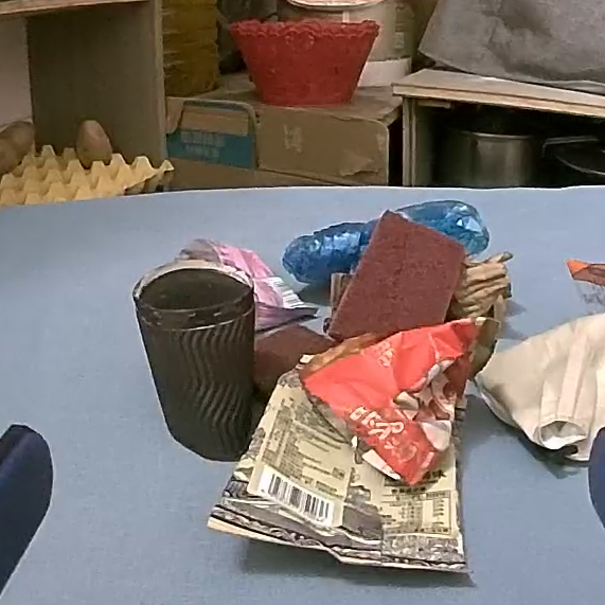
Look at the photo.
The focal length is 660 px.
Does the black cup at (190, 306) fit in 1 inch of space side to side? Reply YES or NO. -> NO
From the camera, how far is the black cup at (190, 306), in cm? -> 30.9 centimeters
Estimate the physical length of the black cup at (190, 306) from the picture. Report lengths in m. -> 0.096 meters
